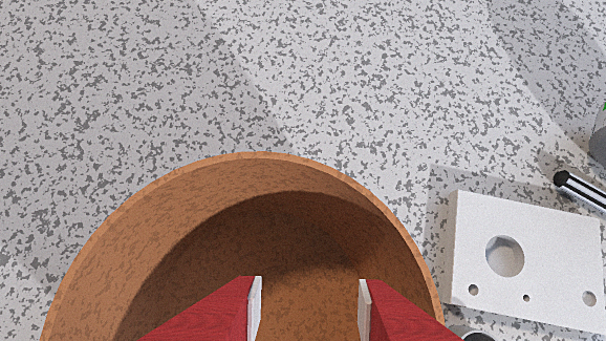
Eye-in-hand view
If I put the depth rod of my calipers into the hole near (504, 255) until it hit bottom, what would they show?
12 millimeters
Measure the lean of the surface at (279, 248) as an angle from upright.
90 degrees
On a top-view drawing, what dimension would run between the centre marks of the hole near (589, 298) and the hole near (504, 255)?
60 millimeters
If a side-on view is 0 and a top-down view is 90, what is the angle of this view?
76 degrees
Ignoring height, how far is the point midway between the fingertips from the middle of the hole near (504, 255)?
139 millimeters
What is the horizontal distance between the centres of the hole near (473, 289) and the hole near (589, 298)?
78 millimeters
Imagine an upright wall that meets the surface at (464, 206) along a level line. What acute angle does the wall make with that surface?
90 degrees
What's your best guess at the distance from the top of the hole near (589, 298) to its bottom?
4 millimeters
